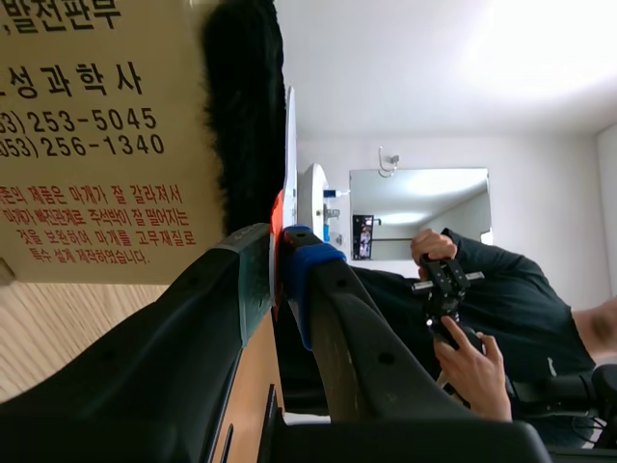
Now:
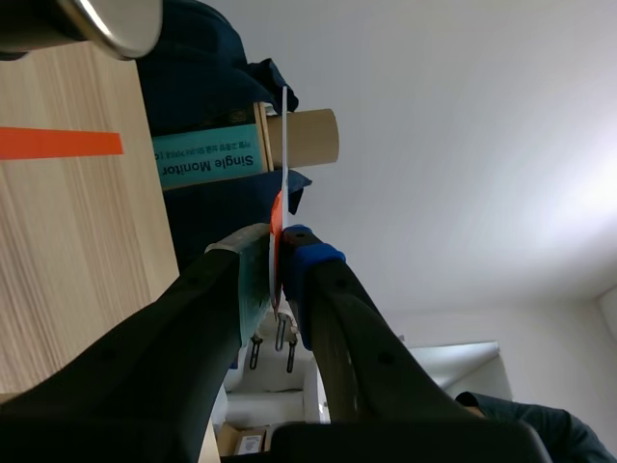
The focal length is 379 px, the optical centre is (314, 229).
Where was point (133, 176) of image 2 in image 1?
out of view
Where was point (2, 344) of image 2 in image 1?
out of view
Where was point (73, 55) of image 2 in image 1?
out of view
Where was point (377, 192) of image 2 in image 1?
out of view
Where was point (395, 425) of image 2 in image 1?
on the gripper
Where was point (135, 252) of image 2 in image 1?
out of view
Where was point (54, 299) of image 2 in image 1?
out of view
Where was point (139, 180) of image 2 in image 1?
out of view
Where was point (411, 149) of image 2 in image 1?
out of view
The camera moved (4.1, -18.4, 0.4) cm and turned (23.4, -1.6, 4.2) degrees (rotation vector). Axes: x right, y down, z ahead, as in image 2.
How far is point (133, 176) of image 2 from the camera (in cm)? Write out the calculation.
Same point in image 1: out of view, so can't triangulate
Depth ≈ 36.7 cm
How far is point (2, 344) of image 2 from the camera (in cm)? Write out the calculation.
Same point in image 1: out of view, so can't triangulate
Depth ≈ 21.2 cm
